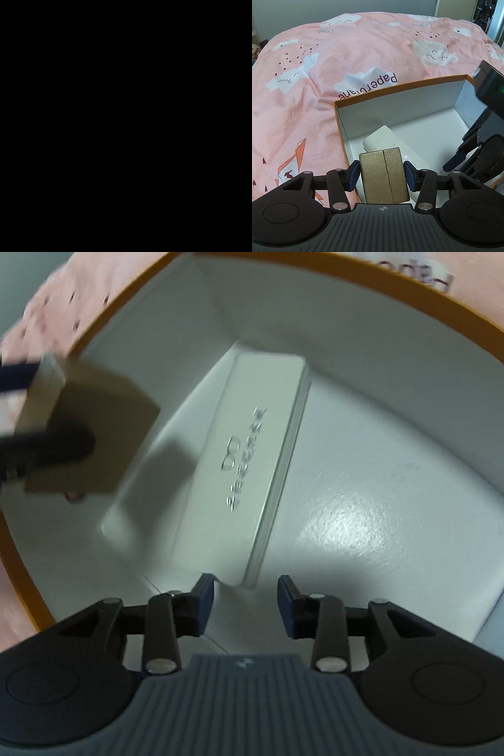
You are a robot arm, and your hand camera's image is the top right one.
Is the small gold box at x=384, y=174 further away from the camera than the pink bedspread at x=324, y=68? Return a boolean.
false
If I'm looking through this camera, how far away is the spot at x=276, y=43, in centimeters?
57.8 cm
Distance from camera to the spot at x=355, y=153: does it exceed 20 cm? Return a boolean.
true
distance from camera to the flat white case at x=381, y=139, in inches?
9.9 in
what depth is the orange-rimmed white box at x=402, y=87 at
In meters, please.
0.247 m
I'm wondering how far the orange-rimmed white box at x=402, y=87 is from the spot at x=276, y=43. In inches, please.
32.6 in
